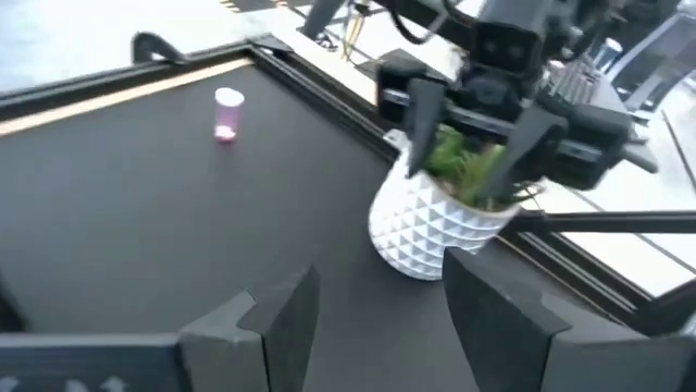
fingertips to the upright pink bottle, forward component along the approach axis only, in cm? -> 33.1
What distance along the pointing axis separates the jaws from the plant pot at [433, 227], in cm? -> 21.6
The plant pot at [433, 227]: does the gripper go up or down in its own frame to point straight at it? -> down
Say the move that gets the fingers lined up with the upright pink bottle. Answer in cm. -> left by 15.8; up by 0.9
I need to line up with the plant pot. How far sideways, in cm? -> right by 6.9
